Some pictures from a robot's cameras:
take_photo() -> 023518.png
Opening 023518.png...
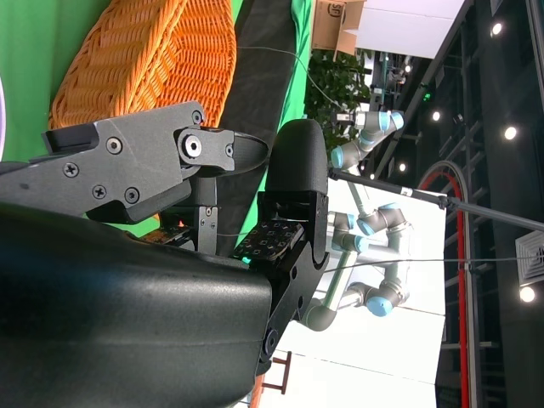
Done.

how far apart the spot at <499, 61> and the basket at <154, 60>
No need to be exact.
roughly 15ft
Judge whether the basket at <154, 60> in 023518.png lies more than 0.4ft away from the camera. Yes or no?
yes
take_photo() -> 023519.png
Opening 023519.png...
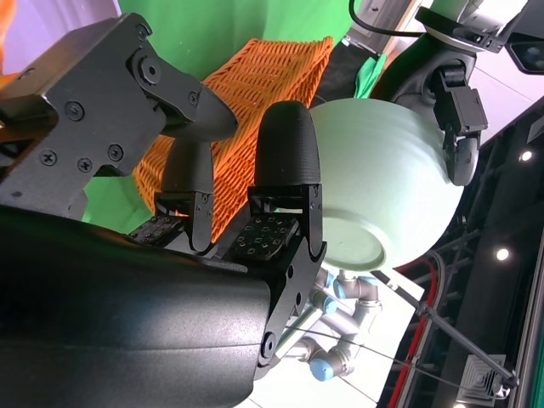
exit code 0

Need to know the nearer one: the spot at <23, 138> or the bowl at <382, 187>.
the spot at <23, 138>
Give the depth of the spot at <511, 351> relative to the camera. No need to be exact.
roughly 9ft
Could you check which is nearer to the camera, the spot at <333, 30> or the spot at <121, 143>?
the spot at <121, 143>
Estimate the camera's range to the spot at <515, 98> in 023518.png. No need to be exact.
roughly 11ft
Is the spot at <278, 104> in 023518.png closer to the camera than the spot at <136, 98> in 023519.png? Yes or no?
no
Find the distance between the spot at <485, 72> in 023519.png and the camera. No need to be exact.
roughly 7ft
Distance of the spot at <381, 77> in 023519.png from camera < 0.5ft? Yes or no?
no
